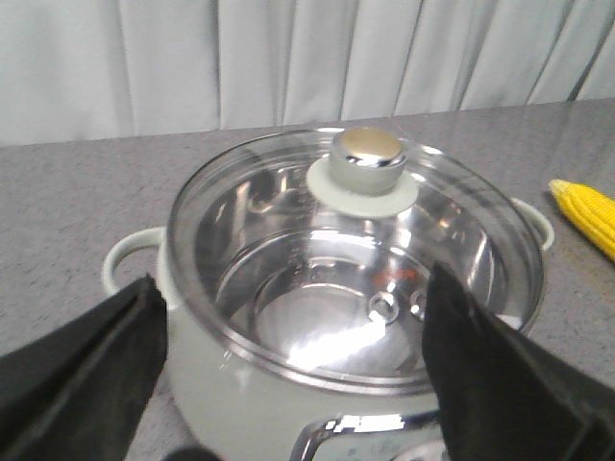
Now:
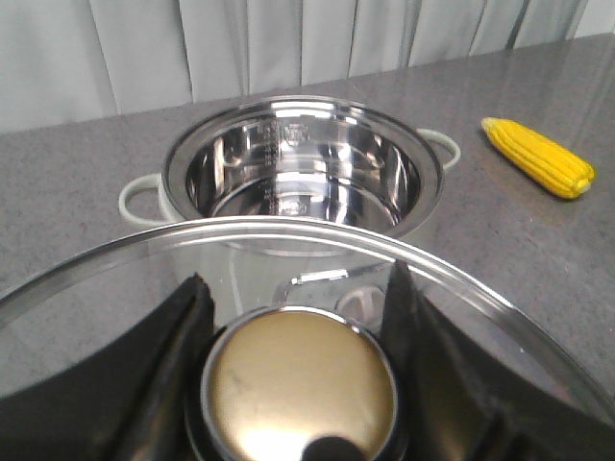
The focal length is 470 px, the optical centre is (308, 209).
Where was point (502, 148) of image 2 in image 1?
[576, 218]
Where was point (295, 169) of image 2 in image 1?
[334, 227]
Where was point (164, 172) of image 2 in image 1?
[170, 229]
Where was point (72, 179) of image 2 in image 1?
[69, 208]
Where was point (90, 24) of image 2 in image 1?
[113, 34]
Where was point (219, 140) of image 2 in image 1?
[246, 184]
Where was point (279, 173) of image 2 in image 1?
[313, 229]
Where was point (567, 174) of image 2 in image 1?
out of view
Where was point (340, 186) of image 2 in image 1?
[390, 257]
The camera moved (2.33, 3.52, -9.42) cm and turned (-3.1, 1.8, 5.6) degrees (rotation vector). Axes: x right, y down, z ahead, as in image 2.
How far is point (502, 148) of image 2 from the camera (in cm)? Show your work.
Same point in image 1: (576, 218)
Lens distortion: small
Corrected for the turn = (576, 218) rotated by (3.1, -1.8, -5.6) degrees = (556, 168)
Parallax in x = 556 - 502 = 54 px
Pixels from centre = 556 - 308 = 248 px
Depth = (focal length * move right - pixels from centre * move ahead) / parallax = (470 * 2.33 - 248 * (-9.42)) / 54 = (1095.1 - (-2336.16)) / 54 = 3431.26 / 54 = 63.5 cm
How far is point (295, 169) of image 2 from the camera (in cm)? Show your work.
Same point in image 1: (334, 227)
Lens distortion: small
Corrected for the turn = (334, 227) rotated by (3.1, -1.8, -5.6) degrees = (320, 200)
Parallax in y = 200 - 169 = 31 px
Pixels from centre = 200 - 209 = -9 px
Depth = (focal length * move down - pixels from centre * move ahead) / parallax = (470 * 3.52 - (-9) * (-9.42)) / 31 = (1654.4 - 84.78) / 31 = 1569.62 / 31 = 50.6 cm
